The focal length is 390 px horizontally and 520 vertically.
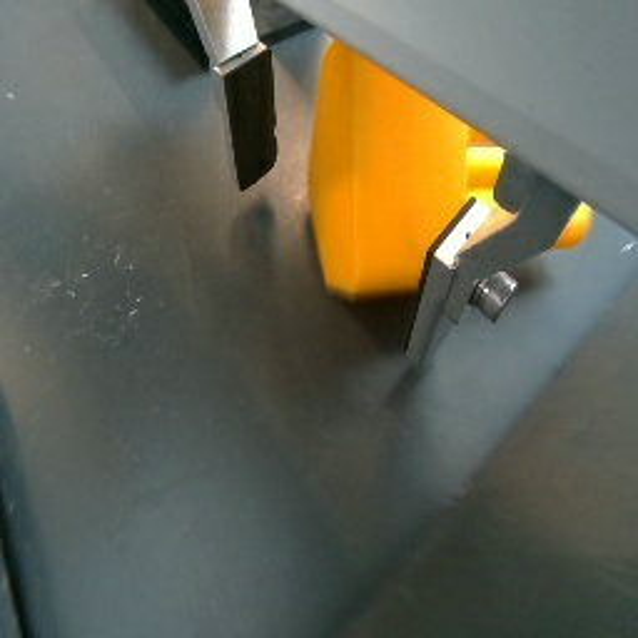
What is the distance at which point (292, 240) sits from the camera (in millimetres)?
166

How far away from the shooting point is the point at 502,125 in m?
0.062

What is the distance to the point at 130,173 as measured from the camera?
0.178m

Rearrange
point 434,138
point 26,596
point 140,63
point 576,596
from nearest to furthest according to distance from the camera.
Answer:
point 576,596 → point 26,596 → point 434,138 → point 140,63

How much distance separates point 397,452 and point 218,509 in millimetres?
58

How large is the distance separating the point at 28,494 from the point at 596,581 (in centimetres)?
14.5

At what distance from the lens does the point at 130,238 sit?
6.32 inches

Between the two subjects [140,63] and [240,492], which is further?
[140,63]

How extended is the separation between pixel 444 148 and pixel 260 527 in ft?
0.359

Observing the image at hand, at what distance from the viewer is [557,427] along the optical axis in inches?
4.47

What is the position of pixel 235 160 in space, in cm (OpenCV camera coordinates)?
(-3.0, -4.6, 15.0)

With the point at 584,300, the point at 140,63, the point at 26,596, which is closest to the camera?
the point at 26,596

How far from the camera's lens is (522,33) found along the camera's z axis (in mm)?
54

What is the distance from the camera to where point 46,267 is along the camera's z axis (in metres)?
0.151

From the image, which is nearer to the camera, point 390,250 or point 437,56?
point 437,56

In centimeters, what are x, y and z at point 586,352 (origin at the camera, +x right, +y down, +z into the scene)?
(9.6, 0.9, 13.4)

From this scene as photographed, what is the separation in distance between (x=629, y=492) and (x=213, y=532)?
0.344 feet

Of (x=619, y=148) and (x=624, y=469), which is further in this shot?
(x=624, y=469)

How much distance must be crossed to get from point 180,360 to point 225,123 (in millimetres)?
68

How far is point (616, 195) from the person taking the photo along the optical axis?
0.054 meters

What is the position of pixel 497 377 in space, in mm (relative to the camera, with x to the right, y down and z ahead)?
(68, 16, 142)

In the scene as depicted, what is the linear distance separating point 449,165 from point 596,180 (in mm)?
83

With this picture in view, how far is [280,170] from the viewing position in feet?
0.609
